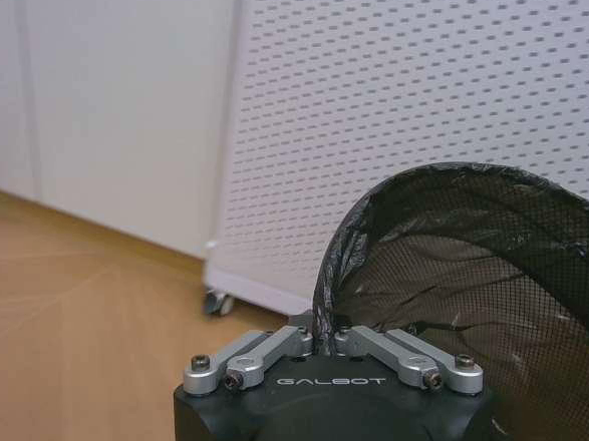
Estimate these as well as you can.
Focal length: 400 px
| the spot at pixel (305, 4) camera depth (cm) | 51.5 |
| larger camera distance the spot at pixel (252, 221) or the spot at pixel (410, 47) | spot at pixel (252, 221) |
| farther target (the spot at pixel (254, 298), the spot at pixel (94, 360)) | spot at pixel (254, 298) |
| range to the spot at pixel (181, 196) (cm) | 72.2 |
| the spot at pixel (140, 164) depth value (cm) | 72.6 |
